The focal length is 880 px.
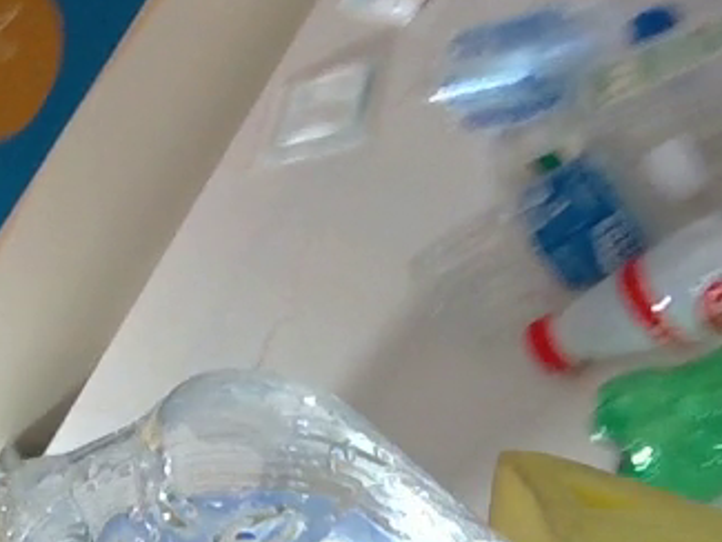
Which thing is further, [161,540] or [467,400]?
[467,400]

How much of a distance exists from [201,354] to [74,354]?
20.4 centimetres

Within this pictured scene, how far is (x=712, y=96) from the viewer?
1.527 ft

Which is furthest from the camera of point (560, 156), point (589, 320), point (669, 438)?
point (560, 156)

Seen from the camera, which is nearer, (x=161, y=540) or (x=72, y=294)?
(x=161, y=540)

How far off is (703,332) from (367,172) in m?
0.30

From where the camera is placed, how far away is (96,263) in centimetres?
83.0

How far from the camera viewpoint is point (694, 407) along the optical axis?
0.40 meters

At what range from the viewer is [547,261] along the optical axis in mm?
479

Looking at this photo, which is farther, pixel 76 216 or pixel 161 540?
pixel 76 216

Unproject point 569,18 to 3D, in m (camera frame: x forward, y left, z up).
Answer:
(0.553, -0.128, 0.157)

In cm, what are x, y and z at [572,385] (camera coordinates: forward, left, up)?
(49.6, -11.0, -6.0)

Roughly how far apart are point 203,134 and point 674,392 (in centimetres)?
57.6

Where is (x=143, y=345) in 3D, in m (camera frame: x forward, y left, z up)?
(0.762, 0.192, -0.066)

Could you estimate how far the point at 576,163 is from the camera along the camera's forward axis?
0.48 metres

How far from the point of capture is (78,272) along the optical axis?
82.0 cm

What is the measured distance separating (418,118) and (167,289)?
27.8 centimetres

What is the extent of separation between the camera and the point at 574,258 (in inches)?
18.77

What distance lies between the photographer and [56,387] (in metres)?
0.84

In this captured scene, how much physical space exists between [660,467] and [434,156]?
0.974ft

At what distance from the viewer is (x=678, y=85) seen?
47.1 cm

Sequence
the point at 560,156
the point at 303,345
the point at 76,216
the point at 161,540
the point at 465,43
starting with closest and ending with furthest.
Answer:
the point at 161,540 → the point at 560,156 → the point at 465,43 → the point at 303,345 → the point at 76,216

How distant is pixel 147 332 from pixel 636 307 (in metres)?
0.46
